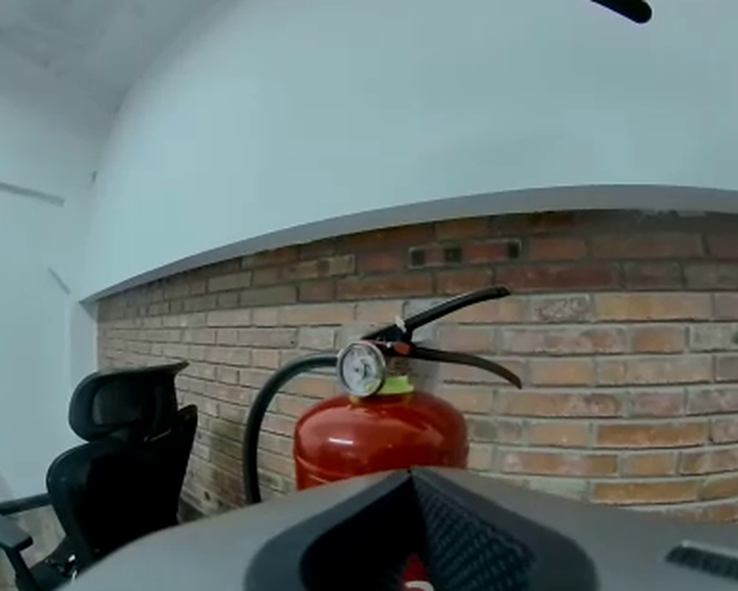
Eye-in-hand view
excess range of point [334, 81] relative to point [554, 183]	22.1 cm
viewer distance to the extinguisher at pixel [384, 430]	16.1 cm
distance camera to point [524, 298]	49.6 cm
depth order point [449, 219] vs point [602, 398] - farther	point [449, 219]
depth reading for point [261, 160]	66.7 cm
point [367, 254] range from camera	67.3 cm
